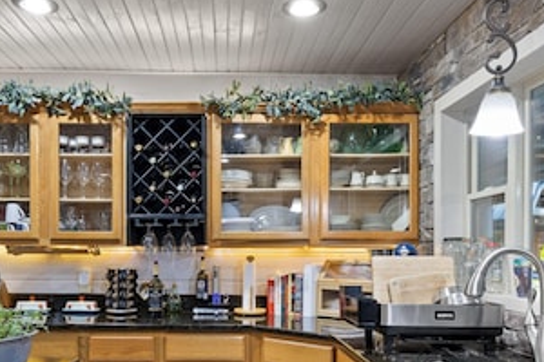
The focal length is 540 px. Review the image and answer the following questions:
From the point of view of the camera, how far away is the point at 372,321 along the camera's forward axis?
2103 millimetres

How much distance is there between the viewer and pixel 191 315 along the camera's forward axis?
3.24m

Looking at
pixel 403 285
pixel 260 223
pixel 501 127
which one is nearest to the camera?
pixel 501 127

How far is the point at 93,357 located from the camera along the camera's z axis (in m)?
2.78

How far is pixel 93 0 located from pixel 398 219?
6.83 feet

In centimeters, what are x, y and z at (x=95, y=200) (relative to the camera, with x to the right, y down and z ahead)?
(-109, 12, 329)

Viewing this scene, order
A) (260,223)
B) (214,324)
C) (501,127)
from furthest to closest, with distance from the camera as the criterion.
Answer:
(260,223) > (214,324) > (501,127)

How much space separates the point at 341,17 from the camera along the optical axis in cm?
292

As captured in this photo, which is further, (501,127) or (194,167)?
(194,167)

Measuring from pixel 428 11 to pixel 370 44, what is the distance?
18.0 inches

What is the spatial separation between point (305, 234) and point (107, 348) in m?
1.33

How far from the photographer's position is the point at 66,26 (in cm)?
297

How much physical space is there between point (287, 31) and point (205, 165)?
88 centimetres

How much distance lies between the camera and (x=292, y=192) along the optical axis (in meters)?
3.42

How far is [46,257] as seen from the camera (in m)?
3.50

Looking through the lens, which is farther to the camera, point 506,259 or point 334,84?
point 334,84

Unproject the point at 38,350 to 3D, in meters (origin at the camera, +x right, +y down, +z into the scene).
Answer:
(-1.24, 0.90, 2.70)

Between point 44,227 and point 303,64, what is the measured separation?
191 cm

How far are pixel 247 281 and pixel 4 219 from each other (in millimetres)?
1544

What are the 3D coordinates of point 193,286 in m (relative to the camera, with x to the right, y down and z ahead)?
(-0.53, 0.71, 3.52)

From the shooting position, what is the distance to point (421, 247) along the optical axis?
10.8 ft

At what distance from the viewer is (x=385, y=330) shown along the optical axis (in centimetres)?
211
